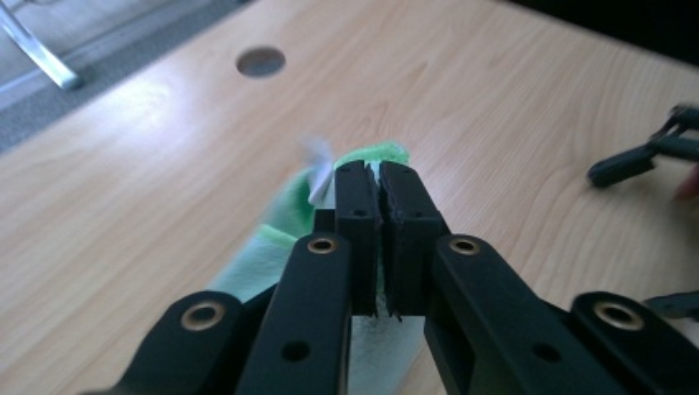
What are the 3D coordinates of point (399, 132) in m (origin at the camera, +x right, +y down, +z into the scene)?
(0.041, -0.054, 0.297)

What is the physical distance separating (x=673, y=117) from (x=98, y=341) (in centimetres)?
39.8

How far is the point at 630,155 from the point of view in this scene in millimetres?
249

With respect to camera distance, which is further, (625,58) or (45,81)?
(45,81)

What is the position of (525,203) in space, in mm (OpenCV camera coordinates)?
(128, 4, 261)

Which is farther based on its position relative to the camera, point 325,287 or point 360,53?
point 360,53

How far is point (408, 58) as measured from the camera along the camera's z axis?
0.346 m

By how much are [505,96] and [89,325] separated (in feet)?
1.172

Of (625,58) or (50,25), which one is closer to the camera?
(625,58)

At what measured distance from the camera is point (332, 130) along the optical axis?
29.8cm

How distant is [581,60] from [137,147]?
41.3 centimetres

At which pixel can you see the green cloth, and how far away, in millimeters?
(274,239), 241 millimeters

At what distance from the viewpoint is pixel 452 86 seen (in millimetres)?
326

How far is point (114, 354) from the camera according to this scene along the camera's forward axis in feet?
0.678

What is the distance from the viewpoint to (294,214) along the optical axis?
253 mm

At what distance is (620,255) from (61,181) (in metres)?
0.407

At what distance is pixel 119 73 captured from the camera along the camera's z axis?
4.335ft

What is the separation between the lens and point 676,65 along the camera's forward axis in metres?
0.343

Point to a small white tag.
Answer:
[319, 170]
